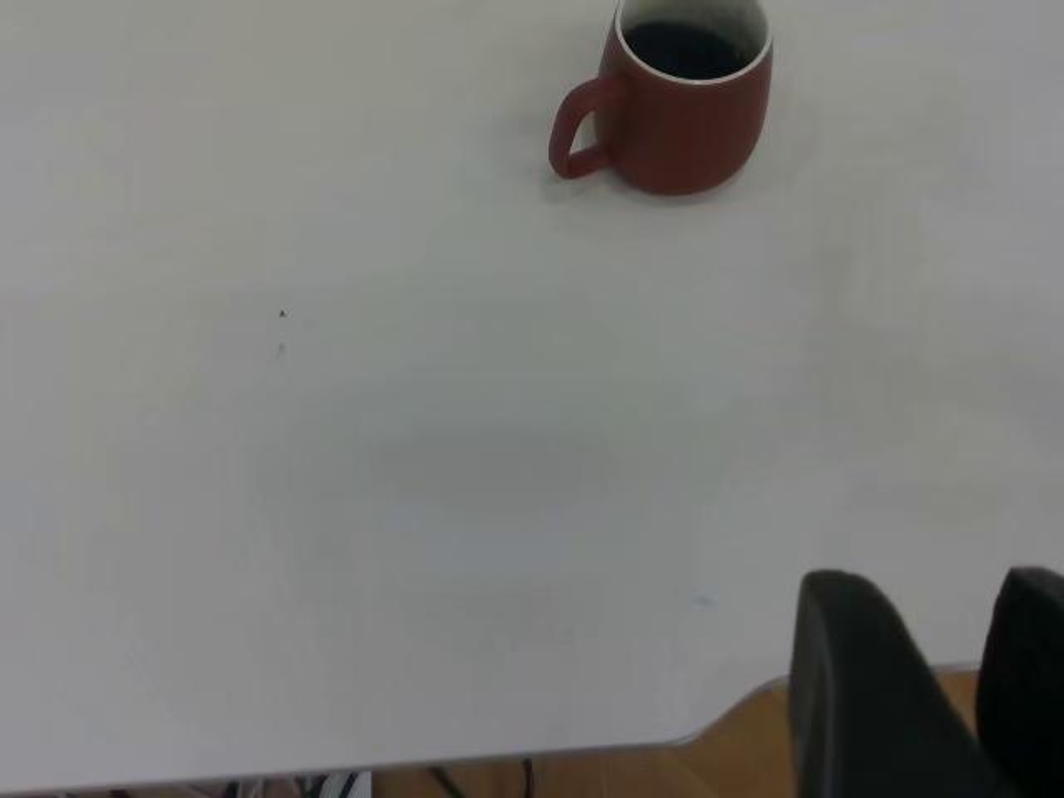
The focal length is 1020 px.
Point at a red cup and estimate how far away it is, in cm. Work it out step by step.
Location: (684, 110)
Edges: (566, 98), (768, 98)
Span in the image = 768 - 566 = 202 px
True span ≈ 10.8 cm
Depth = focal length · true span / span in the image = 1020 · 10.8 / 202 = 54.5 cm
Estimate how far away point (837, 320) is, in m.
0.546
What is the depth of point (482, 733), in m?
0.454
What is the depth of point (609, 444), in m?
0.515
